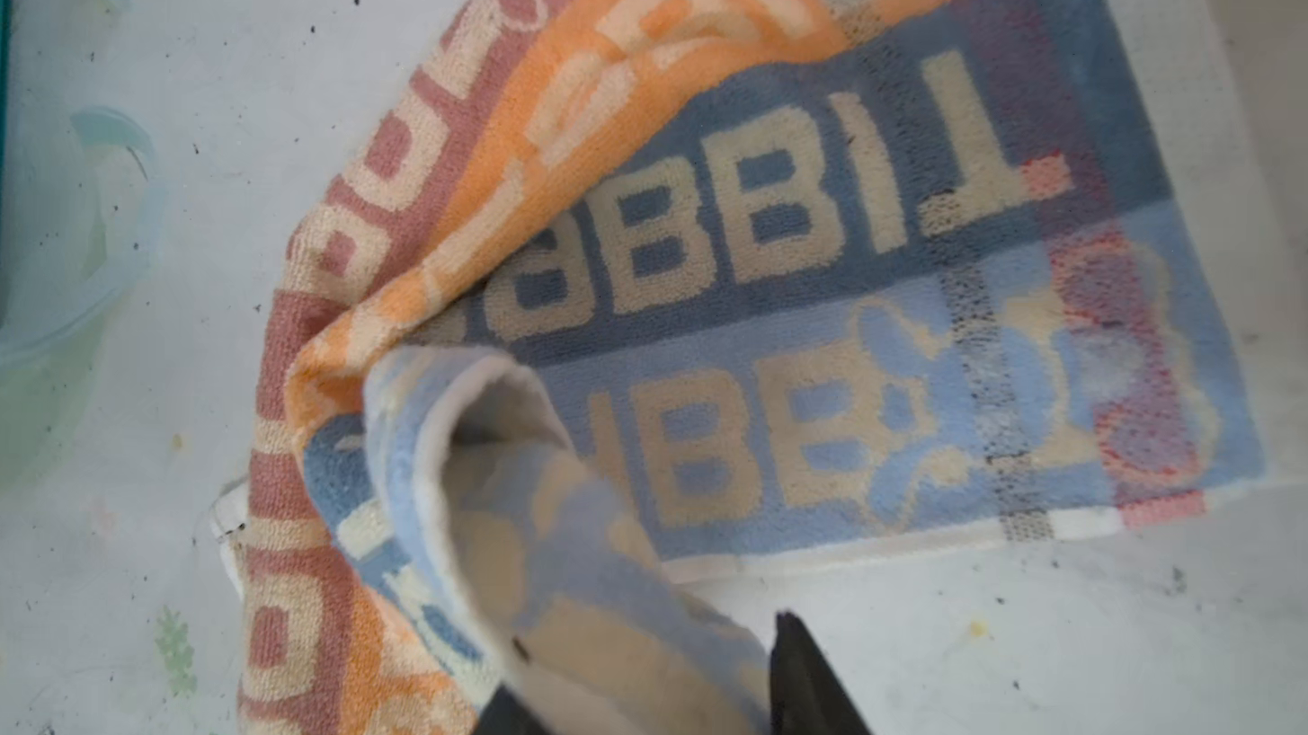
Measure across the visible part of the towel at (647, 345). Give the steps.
Actual size: about 30.0 cm
Edges: (244, 579), (1210, 20)
Size in the image = sqrt((1210 - 244)^2 + (579 - 20)^2) = 1116 px
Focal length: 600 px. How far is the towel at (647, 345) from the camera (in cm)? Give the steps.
Distance = focal length * actual size / size in the image = 600 * 30.0 / 1116 = 16.1 cm
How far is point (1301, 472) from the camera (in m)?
0.136
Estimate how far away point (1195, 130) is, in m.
0.140
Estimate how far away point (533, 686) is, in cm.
7.4
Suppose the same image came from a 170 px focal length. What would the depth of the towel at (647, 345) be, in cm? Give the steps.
Distance = focal length * actual size / size in the image = 170 * 30.0 / 1116 = 4.6 cm
